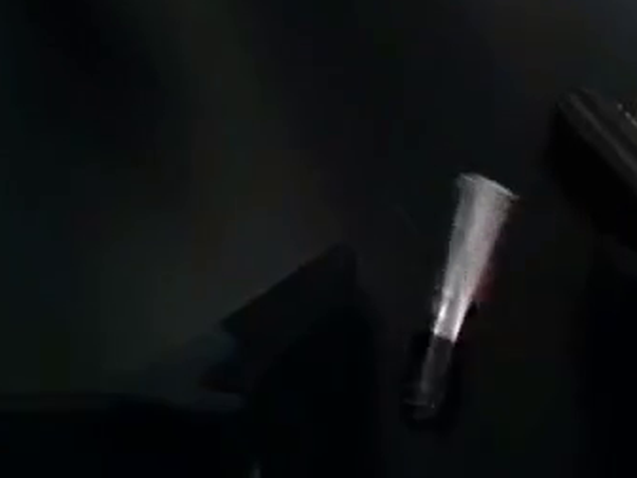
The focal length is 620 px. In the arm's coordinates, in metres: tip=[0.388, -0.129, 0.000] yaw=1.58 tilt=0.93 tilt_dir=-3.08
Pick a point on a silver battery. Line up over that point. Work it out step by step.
Silver battery: at (457, 281)
Spot straight below the gripper: (468, 286)
Error right in the image ≈ -0.002 m
Error up in the image ≈ 0.001 m
Image right, in the arm's axes = (cos(yaw), sin(yaw)) = (cos(1.58), sin(1.58)) = (-0.009, 1.000)
Image up, in the arm's axes = (-sin(yaw), cos(yaw)) = (-1.000, -0.009)
Move = error right * image right + error up * image up = -0.002 * (-0.009, 1.000) + 0.001 * (-1.000, -0.009) = (-0.001, -0.002) m
Goal = tip + move = (0.388, -0.129) + (-0.001, -0.002) = (0.387, -0.131) m
Length of the move = sqrt((-0.001)^2 + (-0.002)^2) = 0.002 m
Lined up before moving (within 0.02 m)? 0.002 < 0.02, so yes
